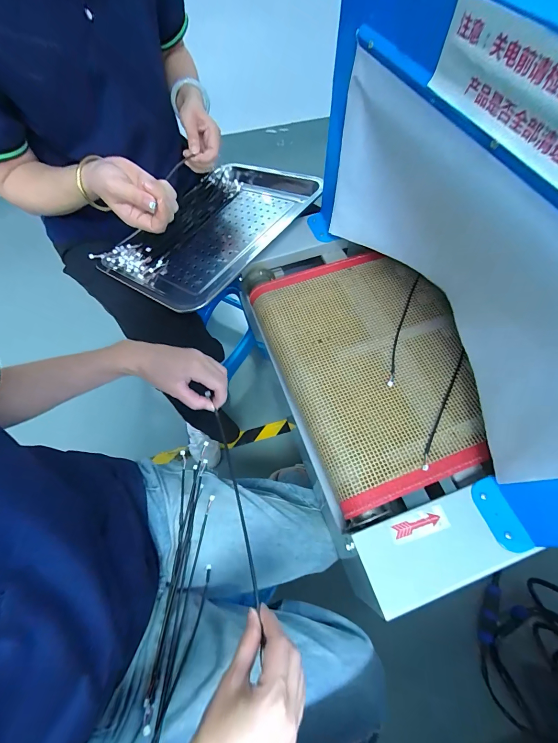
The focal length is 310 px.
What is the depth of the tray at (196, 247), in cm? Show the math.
Edges: (153, 300), (315, 177)
Actual size ≈ 38.7 cm
Size in pixels = √((315 − 153)² + (300 − 177)²) = 203 px
Depth = focal length × actual size / size in pixels = 310 × 38.7 / 203 = 59.1 cm
